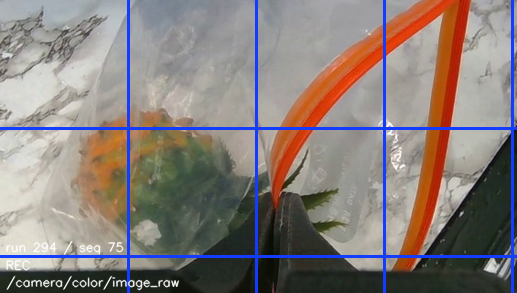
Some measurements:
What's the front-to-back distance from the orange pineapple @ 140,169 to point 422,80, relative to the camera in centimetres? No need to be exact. 8 centimeters
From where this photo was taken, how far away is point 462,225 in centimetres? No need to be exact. 36 centimeters
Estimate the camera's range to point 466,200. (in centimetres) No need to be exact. 37 centimeters
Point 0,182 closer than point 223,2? yes
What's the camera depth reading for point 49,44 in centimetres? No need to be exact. 39 centimeters
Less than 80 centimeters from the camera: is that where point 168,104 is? yes
